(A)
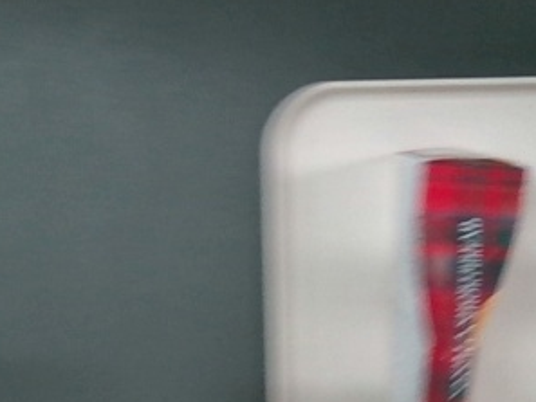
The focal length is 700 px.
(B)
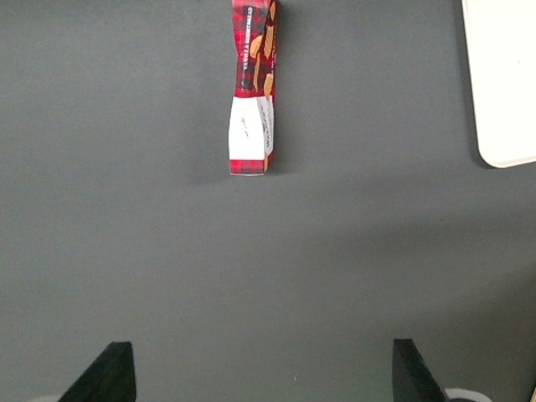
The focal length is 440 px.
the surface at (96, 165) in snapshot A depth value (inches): 15
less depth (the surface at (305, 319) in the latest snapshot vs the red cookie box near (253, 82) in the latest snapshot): red cookie box near (253, 82) in the latest snapshot
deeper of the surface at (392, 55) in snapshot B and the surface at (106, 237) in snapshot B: surface at (106, 237) in snapshot B
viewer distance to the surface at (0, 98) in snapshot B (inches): 25
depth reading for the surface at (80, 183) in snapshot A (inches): 15
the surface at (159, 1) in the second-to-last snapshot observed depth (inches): 15
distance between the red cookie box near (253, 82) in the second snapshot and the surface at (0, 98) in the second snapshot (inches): 15
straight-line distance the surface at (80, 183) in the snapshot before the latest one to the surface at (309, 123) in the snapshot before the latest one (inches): 5
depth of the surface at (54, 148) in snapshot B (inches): 25
